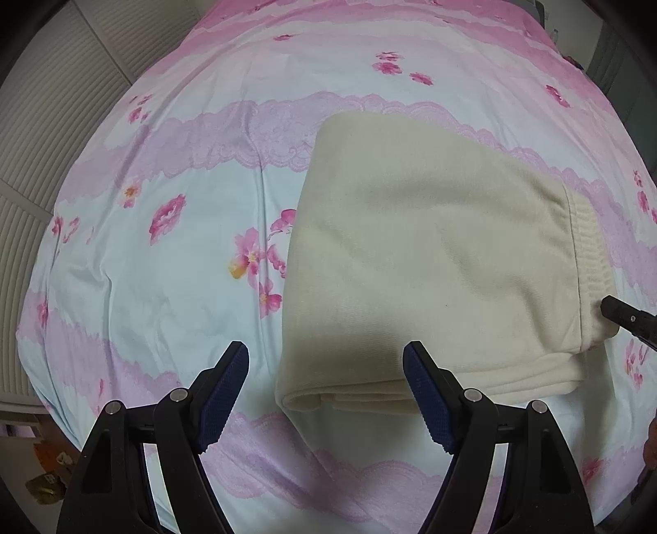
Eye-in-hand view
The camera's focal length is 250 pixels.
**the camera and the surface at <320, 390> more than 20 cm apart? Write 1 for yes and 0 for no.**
0

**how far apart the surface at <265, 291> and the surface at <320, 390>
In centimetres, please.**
10.4 cm

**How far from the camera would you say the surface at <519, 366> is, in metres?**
0.161 m

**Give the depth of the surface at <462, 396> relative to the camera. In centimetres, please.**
6.7 cm

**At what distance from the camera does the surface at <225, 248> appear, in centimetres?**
23.6 cm

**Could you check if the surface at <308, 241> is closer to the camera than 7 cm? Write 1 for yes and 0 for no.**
0

